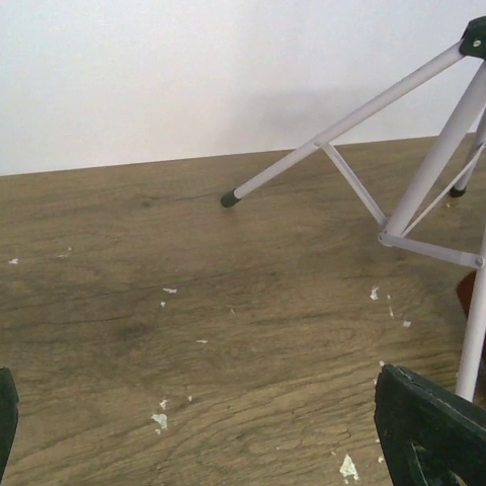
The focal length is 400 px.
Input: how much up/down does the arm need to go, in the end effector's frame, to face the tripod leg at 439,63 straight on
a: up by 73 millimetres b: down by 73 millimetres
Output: a: up by 73 millimetres
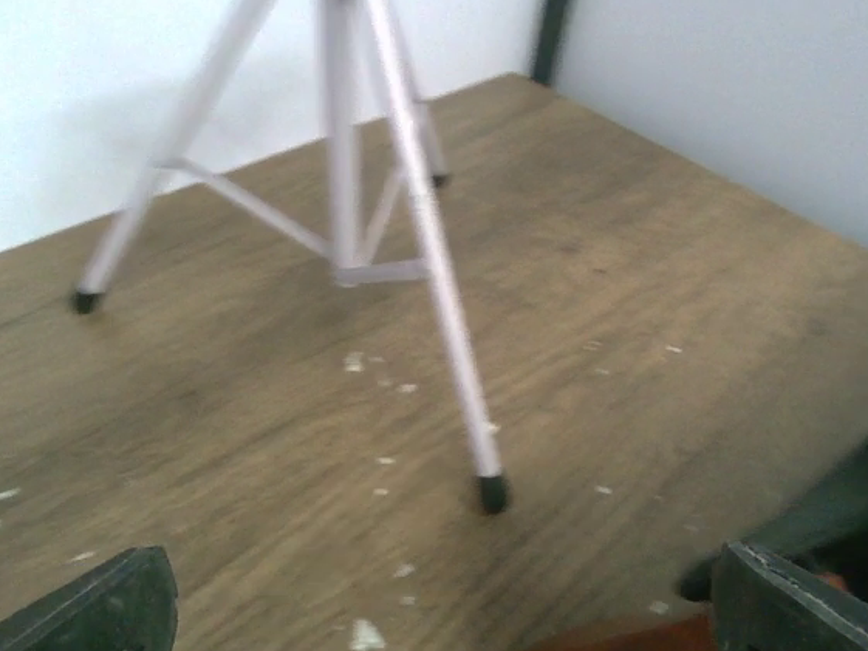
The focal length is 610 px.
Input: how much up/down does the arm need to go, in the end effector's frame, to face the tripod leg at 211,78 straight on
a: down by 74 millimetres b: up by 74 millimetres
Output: b: up by 74 millimetres
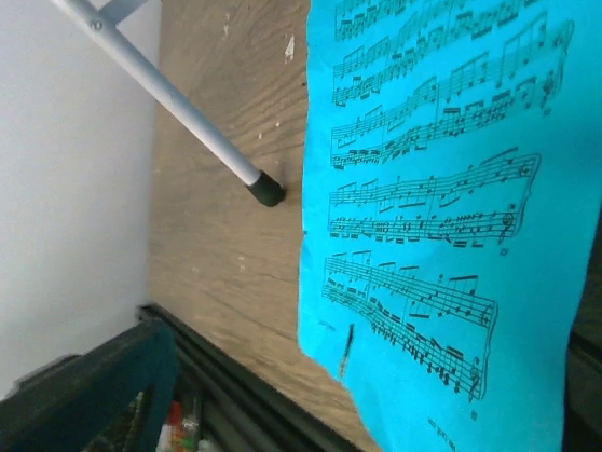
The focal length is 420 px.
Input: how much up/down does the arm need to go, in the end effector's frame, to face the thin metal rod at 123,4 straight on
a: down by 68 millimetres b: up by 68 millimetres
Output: b: up by 68 millimetres
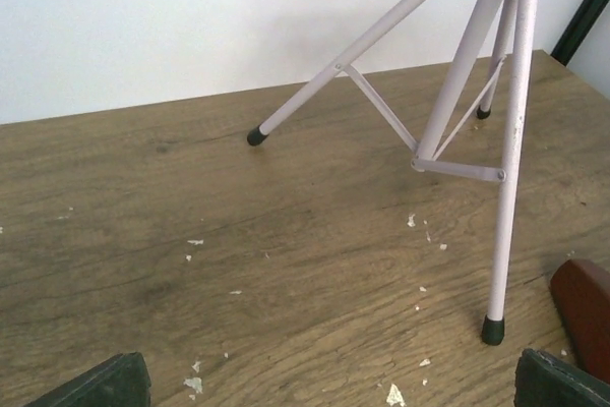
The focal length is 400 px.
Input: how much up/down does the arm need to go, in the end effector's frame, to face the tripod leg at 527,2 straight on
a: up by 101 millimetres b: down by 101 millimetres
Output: a: up by 101 millimetres
